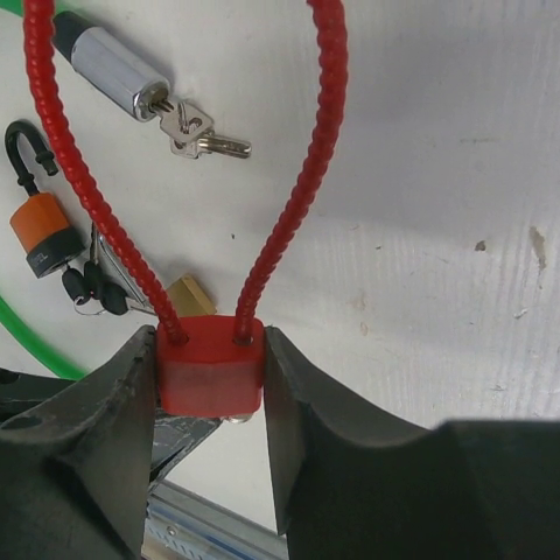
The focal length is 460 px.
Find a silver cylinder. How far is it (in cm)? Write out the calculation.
Pixel: (130, 82)
Endpoints: (77, 41), (155, 102)
Size in the image = sqrt((155 - 77)^2 + (102 - 41)^2) = 99 px
Real size: about 4.1 cm
Distance = focal length * real size / size in the image = 460 * 4.1 / 99 = 19.1 cm
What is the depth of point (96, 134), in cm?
23.5
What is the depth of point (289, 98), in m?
0.169
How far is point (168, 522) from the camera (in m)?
0.425
